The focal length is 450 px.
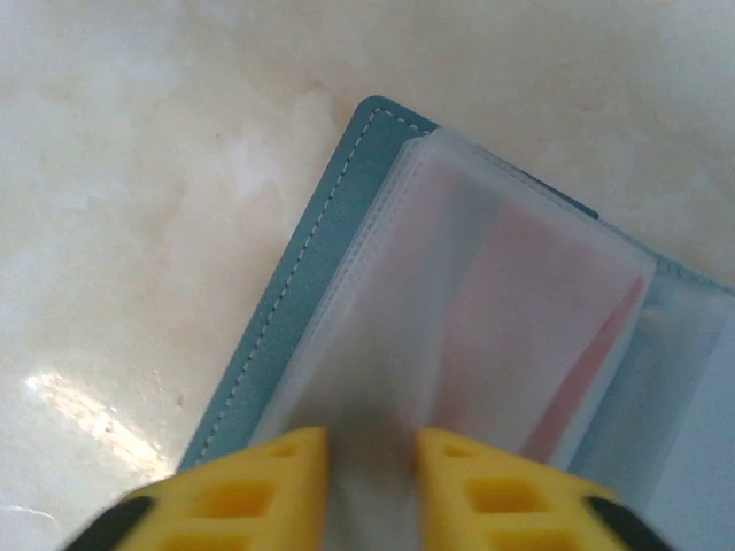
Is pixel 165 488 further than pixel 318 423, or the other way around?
pixel 318 423

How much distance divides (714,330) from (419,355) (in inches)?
2.79

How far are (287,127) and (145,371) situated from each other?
0.063 metres

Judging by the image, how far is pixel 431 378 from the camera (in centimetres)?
9.5

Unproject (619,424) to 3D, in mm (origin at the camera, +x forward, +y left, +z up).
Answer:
(101, -57, -32)

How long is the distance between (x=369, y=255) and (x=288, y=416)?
0.038m

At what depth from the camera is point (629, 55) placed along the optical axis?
0.362ft

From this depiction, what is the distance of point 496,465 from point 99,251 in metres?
0.092

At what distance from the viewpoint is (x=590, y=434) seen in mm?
100

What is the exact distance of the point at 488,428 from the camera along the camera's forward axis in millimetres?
97

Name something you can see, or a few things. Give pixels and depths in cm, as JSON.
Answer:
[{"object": "teal card holder", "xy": [301, 287], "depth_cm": 9.8}, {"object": "red credit card", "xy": [551, 310], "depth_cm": 9.7}]

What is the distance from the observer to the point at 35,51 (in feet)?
0.324

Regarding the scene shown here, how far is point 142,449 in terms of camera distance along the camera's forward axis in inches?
3.87

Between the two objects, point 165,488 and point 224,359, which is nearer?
point 165,488

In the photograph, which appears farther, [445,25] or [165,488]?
[445,25]

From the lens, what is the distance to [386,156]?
0.328 feet

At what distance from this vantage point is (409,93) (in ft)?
0.346

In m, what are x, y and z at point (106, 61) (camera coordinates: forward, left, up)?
(0.100, 0.058, 0.049)
